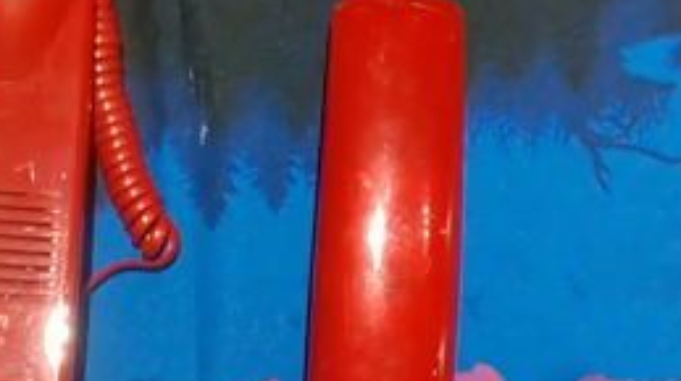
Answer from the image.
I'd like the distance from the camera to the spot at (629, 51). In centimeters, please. That's 44.7cm.
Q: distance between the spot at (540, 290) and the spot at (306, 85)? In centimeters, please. Close to 11.2cm.
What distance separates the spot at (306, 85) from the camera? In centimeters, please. It's about 43.2cm away.
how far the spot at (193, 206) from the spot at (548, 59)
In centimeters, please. Somewhere around 13.7cm.
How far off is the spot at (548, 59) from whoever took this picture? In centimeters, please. I'd estimate 44.4cm.
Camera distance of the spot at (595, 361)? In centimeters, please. Around 43.8cm.
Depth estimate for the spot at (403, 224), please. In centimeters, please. I'd say 40.1cm.
